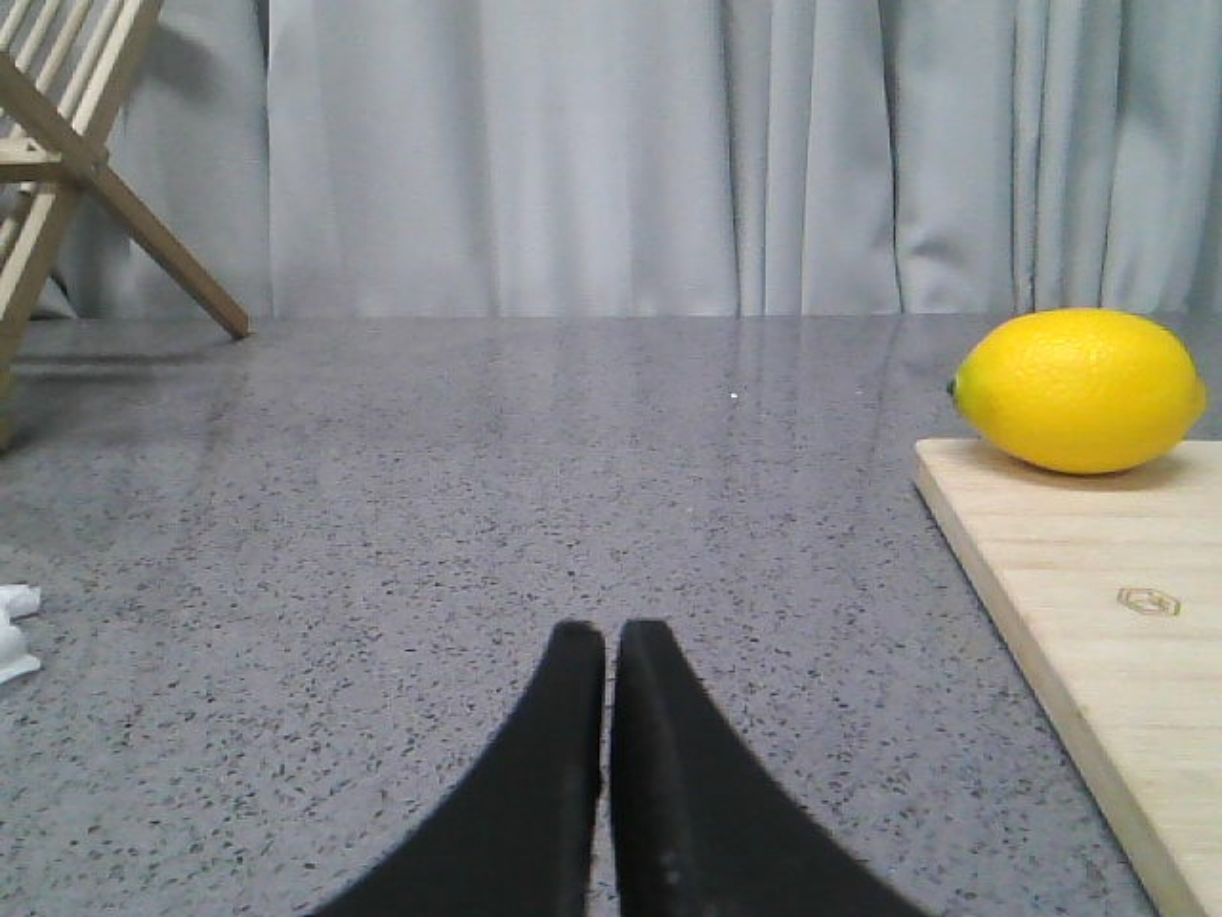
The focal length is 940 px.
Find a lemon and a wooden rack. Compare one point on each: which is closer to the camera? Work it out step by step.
Lemon: pixel (1079, 390), depth ≈ 34.4 cm
Wooden rack: pixel (77, 174), depth ≈ 50.5 cm
Comparison: 34.4 < 50.5
Closer: lemon
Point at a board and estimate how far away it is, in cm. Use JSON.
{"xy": [1108, 631], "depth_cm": 26.9}
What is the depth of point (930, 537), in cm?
36.6
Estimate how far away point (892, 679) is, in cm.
28.0
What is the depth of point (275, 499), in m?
0.42
